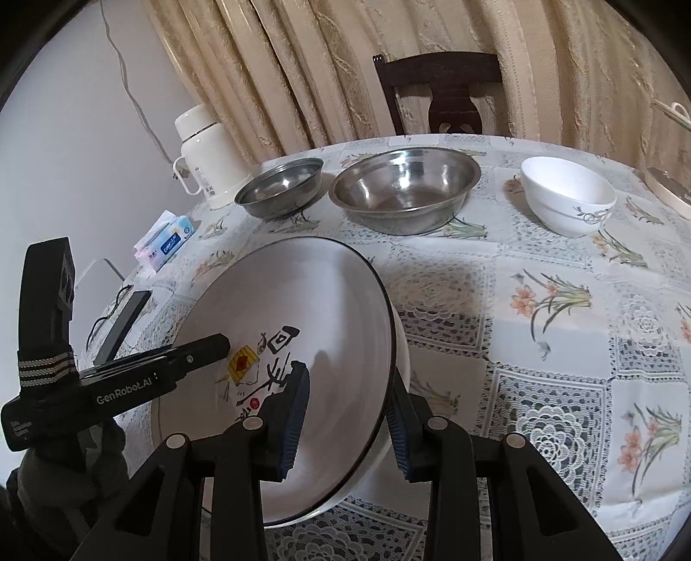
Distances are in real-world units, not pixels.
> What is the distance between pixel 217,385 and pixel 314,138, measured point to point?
Straight line: 871 mm.
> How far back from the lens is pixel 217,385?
The depth is 166 mm.
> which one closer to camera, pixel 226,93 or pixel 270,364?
That would be pixel 270,364.
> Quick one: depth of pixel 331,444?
It's roughly 107 mm from the lens.
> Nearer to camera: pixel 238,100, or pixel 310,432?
The closer one is pixel 310,432.
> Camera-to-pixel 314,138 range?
It's about 777 mm away.
